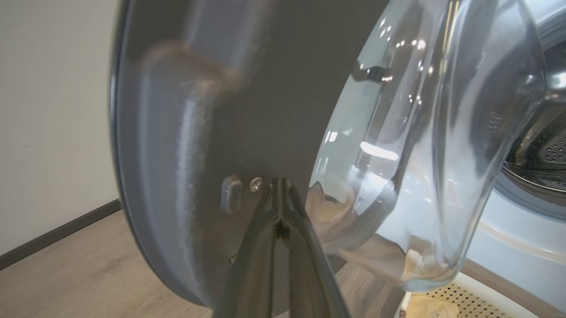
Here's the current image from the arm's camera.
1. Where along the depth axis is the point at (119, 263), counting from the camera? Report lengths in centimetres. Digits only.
61.2
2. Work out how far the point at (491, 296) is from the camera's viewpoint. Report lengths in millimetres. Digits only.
416
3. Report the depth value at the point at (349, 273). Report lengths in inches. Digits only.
23.3
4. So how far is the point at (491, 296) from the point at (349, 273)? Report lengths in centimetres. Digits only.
30.3
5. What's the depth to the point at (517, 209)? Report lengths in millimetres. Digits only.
377
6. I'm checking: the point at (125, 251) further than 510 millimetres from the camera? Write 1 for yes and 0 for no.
1
